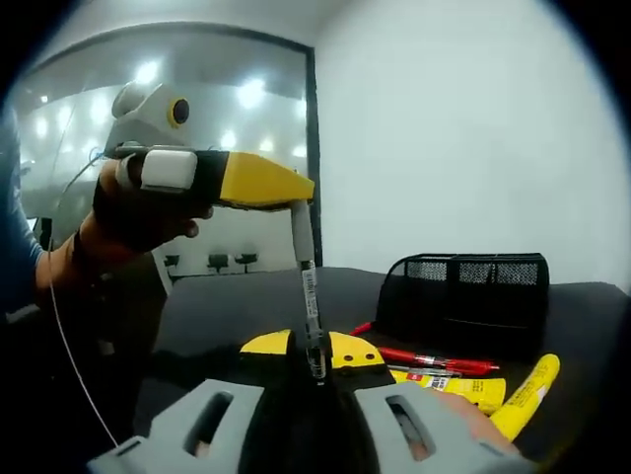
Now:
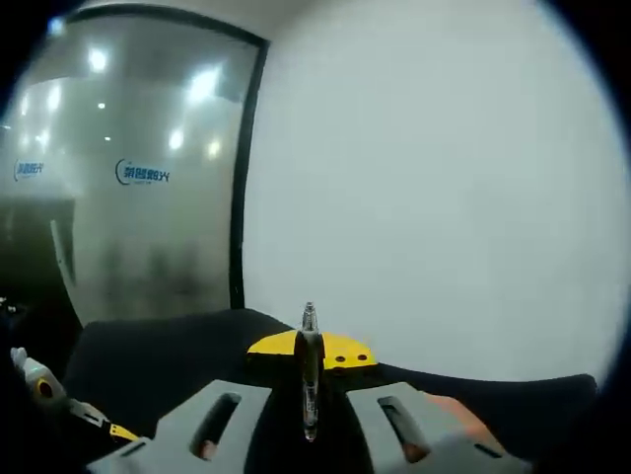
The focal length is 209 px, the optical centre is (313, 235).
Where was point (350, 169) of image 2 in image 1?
[404, 143]
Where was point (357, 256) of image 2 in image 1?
[416, 201]
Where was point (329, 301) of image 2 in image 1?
[399, 240]
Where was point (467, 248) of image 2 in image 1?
[487, 183]
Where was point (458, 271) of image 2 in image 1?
[484, 199]
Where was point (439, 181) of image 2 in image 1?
[462, 143]
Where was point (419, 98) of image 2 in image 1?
[443, 90]
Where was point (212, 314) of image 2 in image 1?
[297, 270]
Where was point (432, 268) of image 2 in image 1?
[467, 199]
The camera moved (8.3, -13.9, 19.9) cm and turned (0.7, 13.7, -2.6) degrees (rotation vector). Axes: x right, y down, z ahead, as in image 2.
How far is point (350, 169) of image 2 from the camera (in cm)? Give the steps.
In image 1: (404, 143)
Lens distortion: too large to triangulate
Depth ≈ 49.0 cm
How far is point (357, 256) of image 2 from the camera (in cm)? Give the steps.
In image 1: (416, 201)
Lens distortion: too large to triangulate
Depth ≈ 47.5 cm
